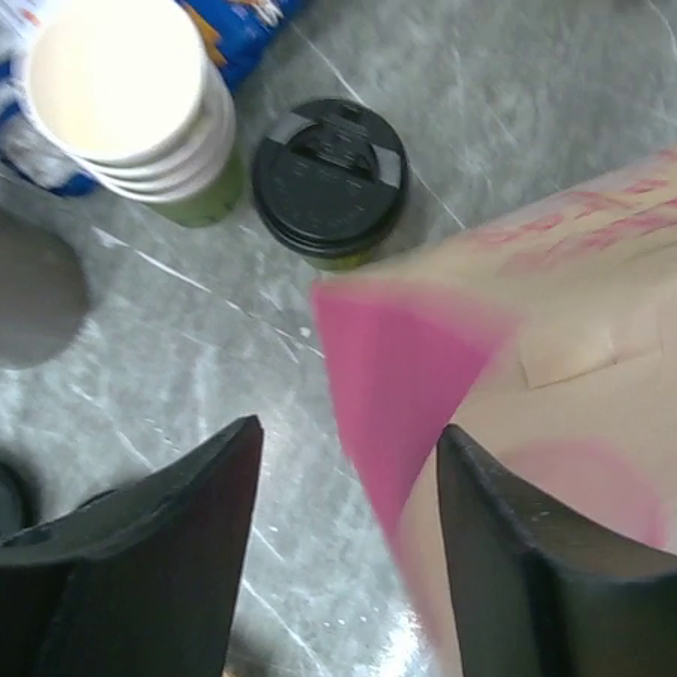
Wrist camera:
Question: Determine the physical width of the lid at column 330, row 168. (Unit: millimetres)
Answer: 84 mm

